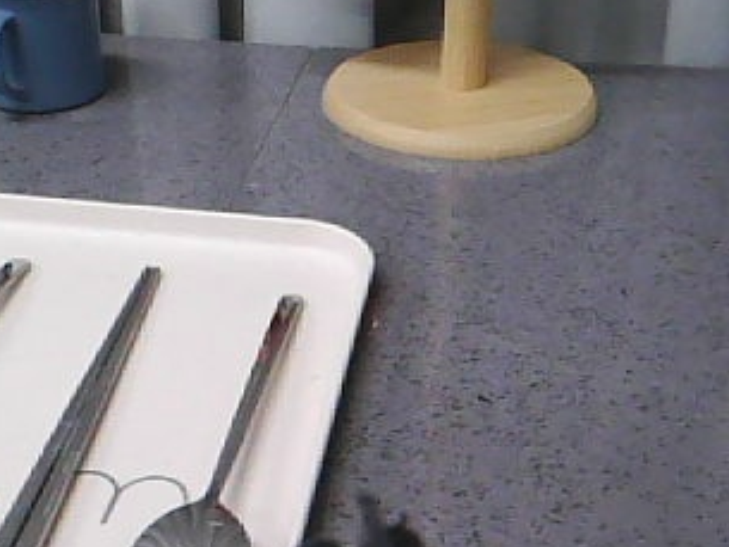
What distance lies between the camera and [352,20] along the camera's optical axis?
2.399ft

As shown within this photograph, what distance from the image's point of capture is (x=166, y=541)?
0.33 meters

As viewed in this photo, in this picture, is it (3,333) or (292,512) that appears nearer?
(292,512)

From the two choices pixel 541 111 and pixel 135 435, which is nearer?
pixel 135 435

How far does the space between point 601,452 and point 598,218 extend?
172mm

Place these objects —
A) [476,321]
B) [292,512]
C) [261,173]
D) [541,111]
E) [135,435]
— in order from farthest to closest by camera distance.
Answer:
[541,111]
[261,173]
[476,321]
[135,435]
[292,512]

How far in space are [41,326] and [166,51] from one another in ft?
1.01

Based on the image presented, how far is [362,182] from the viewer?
1.838 ft

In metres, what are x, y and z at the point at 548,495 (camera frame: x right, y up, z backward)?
(0.057, -0.070, -0.368)

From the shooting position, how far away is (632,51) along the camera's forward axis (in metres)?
0.72

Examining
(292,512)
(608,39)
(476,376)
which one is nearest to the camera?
(292,512)

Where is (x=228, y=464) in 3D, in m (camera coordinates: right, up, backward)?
(-0.042, -0.059, -0.361)

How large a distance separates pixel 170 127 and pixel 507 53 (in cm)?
20.2

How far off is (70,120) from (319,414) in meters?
0.30

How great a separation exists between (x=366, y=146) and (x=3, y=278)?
0.675 feet

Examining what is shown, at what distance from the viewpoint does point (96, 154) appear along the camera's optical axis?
584mm

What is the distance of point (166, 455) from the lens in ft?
1.25

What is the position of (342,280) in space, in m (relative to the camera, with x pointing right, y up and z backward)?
(-0.009, -0.003, -0.473)

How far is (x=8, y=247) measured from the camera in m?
0.49

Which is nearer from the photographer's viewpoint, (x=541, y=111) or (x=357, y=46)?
(x=541, y=111)

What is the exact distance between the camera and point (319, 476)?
14.21 inches

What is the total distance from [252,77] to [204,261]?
0.22 m

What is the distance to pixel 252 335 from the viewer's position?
44.0 centimetres
